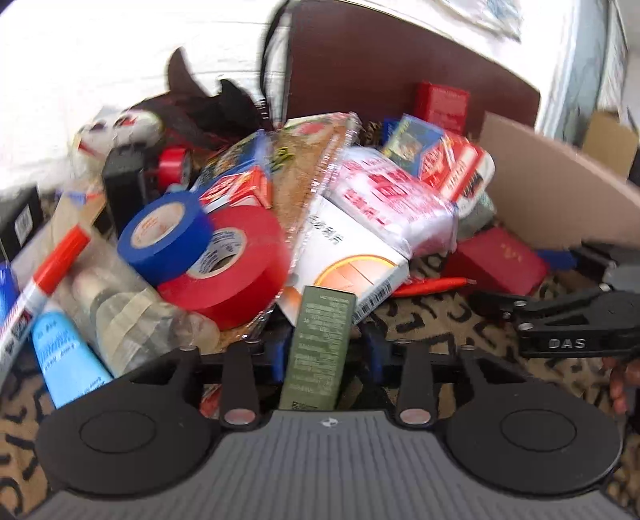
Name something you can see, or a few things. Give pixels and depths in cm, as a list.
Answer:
- green box (320,352): 12.4 cm
- red tape roll (236,264): 14.1 cm

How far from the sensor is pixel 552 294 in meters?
0.227

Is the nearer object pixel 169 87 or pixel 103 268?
pixel 103 268

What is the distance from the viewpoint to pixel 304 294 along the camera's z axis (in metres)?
0.134

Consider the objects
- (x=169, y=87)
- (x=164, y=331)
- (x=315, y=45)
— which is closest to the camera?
(x=164, y=331)

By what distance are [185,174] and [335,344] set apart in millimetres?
175

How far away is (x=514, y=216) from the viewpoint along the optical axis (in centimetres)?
30.2

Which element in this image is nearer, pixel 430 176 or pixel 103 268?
pixel 103 268

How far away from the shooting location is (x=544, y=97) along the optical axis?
0.796m

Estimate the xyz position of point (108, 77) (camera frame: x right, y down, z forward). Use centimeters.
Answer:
(-27.4, -22.6, 24.4)

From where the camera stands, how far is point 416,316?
19.2 cm

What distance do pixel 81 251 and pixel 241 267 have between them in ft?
0.329

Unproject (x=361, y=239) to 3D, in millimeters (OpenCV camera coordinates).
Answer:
(19, -11, 174)

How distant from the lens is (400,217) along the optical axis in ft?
0.579

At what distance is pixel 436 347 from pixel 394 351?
0.271 ft

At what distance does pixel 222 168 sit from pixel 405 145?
0.167 m

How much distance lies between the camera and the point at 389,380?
0.325ft

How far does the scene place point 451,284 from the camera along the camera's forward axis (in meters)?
0.205
